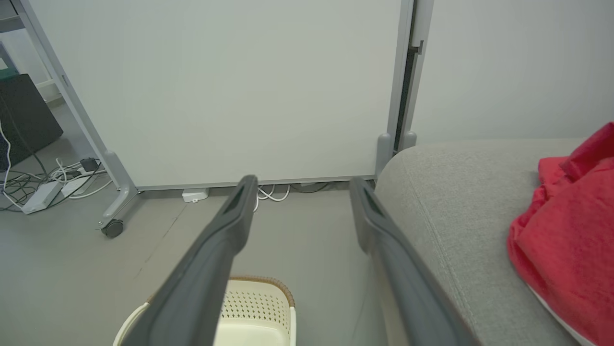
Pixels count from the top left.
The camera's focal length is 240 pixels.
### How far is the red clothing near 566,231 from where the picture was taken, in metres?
About 0.190 metres

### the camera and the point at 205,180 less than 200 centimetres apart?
Yep

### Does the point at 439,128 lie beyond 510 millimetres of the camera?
Yep

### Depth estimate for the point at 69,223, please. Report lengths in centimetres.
About 86.3 centimetres

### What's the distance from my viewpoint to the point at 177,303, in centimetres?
About 5.6 centimetres

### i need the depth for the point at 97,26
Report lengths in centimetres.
About 58.4 centimetres

